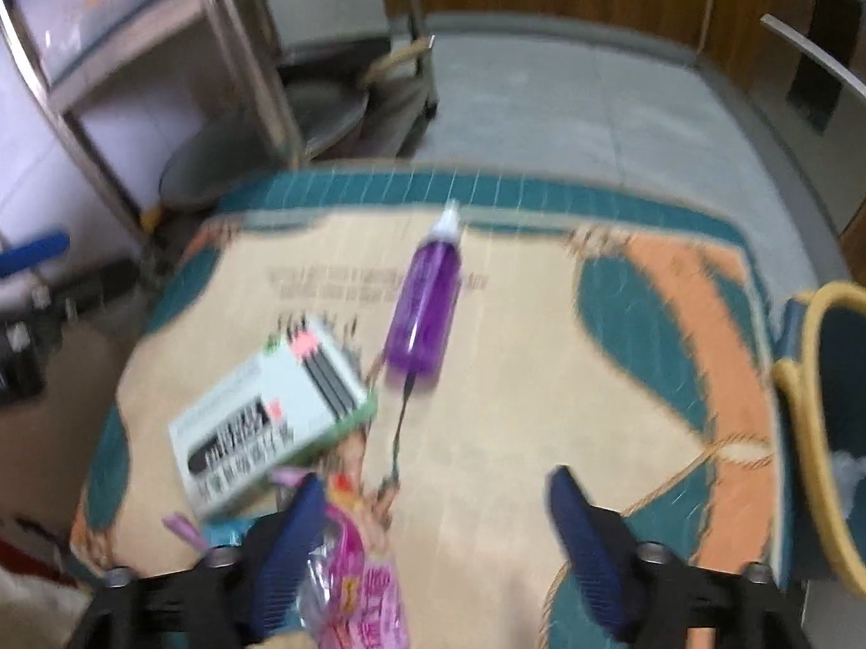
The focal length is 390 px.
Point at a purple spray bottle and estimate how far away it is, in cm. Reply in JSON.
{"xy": [421, 324], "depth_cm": 21.6}
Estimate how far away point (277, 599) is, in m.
0.073
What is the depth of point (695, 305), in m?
0.223
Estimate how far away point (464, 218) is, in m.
0.276
